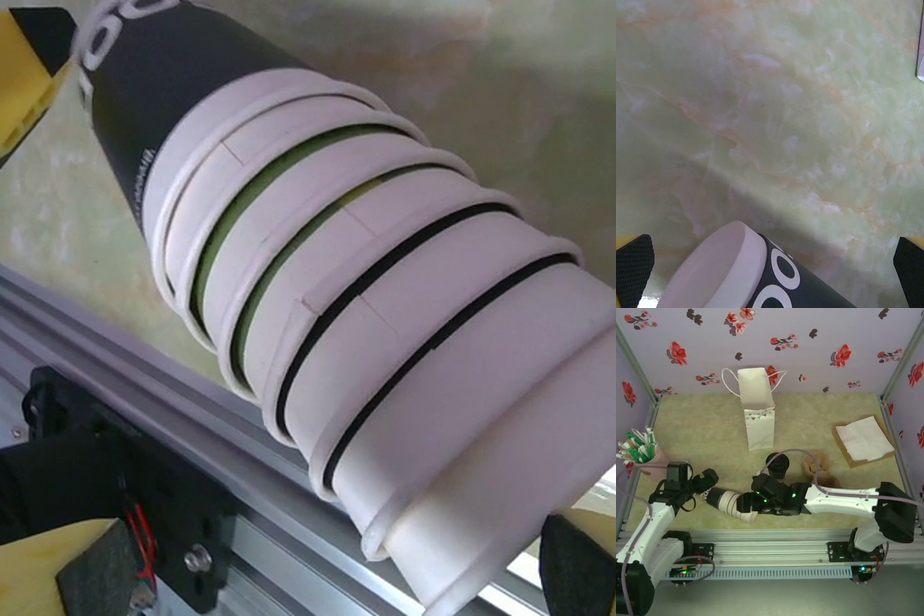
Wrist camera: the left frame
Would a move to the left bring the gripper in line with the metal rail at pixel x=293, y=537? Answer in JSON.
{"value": true}
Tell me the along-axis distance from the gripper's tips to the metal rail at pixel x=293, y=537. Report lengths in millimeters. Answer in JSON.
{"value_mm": 120}
